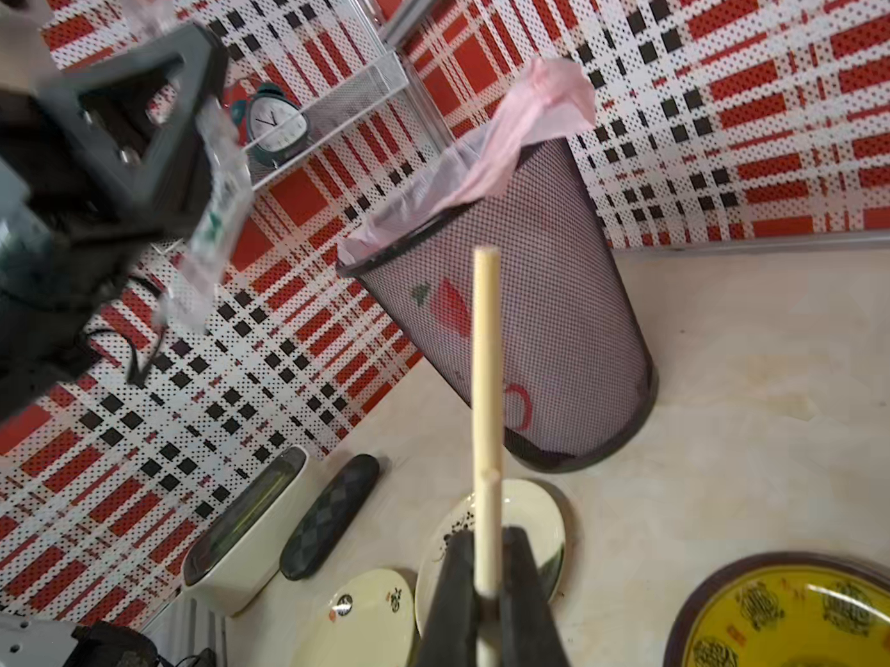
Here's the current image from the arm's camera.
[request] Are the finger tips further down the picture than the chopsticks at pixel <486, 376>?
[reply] Yes.
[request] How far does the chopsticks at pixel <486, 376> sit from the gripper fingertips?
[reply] About 44 mm from the chopsticks at pixel <486, 376>.
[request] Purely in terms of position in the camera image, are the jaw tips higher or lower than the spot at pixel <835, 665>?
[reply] In the camera image, the jaw tips appear higher than the spot at pixel <835, 665>.
